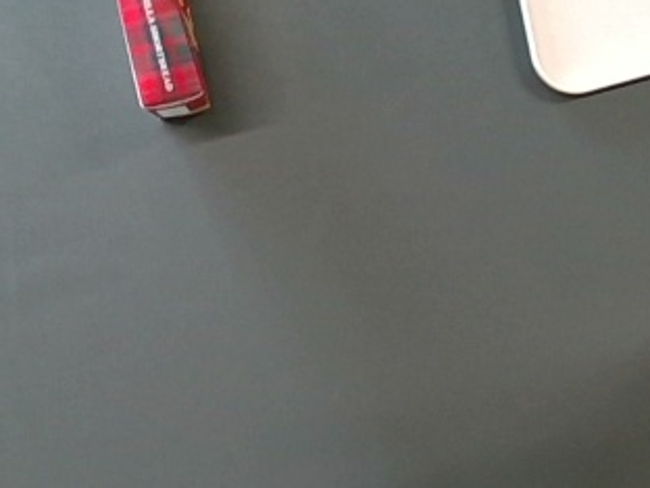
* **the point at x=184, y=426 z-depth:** 63.8 cm
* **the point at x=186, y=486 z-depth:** 64.2 cm
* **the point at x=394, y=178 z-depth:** 63.9 cm
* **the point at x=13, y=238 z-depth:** 61.6 cm
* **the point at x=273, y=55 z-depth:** 62.5 cm
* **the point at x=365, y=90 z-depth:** 63.3 cm
